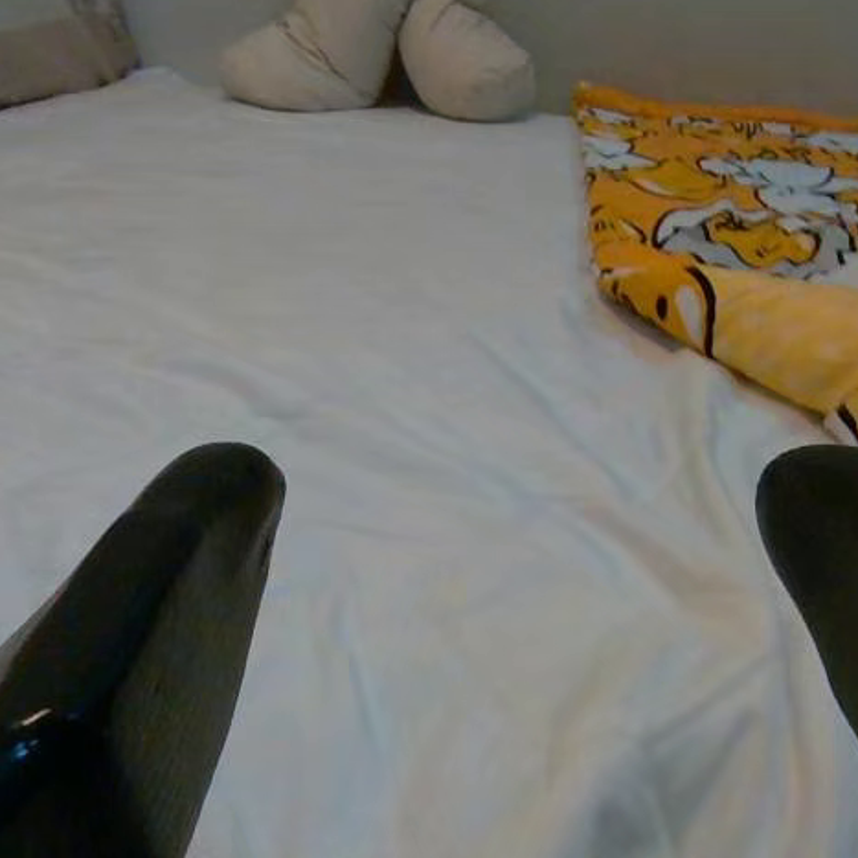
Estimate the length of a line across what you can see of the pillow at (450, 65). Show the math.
Physical size ≈ 15.3 cm
Edges: (415, 89), (503, 32)
Size in the image = sqrt((503 - 415)^2 + (89 - 32)^2) = 105 px
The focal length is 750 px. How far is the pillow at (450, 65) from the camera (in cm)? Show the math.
Distance = focal length * physical size / size in the image = 750 * 15.3 / 105 = 109.3 cm
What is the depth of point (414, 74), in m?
1.124
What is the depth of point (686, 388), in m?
0.455
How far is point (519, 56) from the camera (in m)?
1.106
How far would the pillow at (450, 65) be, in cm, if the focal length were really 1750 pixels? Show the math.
Distance = focal length * physical size / size in the image = 1750 * 15.3 / 105 = 255.0 cm
